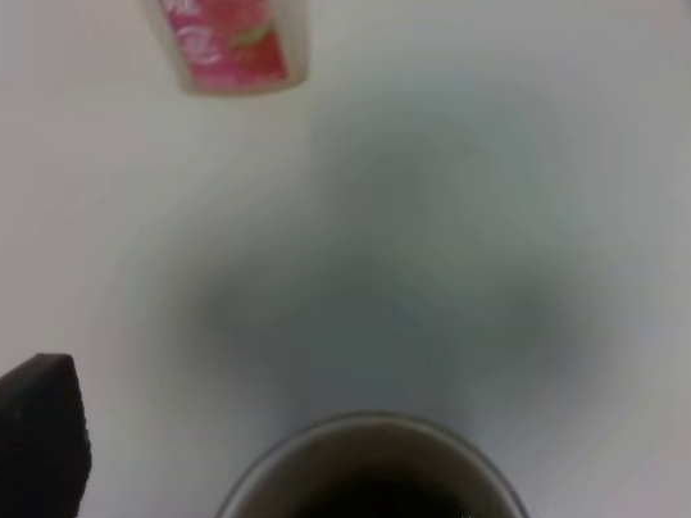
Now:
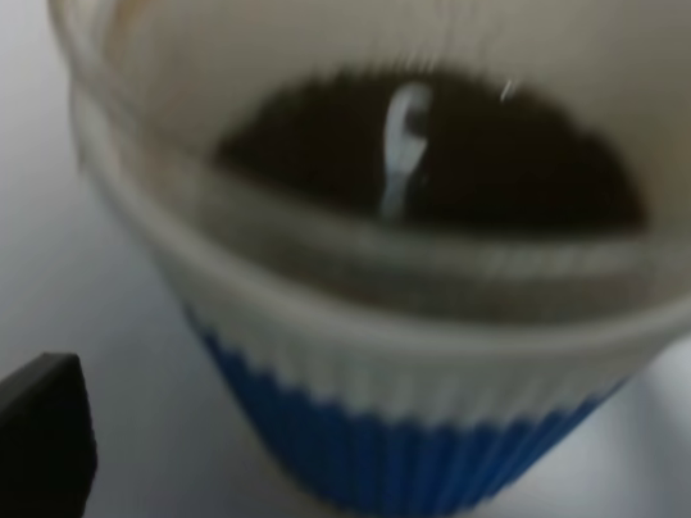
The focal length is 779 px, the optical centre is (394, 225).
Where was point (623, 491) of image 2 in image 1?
out of view
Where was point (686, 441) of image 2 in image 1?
out of view
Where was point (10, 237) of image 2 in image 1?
[176, 507]
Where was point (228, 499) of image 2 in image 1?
out of view
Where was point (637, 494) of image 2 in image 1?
out of view
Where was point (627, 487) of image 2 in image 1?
out of view
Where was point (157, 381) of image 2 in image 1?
out of view
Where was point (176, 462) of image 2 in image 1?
out of view
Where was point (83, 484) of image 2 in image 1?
on the gripper
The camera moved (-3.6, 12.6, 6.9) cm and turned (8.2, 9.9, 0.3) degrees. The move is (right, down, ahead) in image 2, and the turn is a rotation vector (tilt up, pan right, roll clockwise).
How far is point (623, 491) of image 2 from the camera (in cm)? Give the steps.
In image 1: out of view, so can't triangulate
Estimated depth ≈ 14.3 cm
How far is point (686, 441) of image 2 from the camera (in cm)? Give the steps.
In image 1: out of view, so can't triangulate
Estimated depth ≈ 15.1 cm
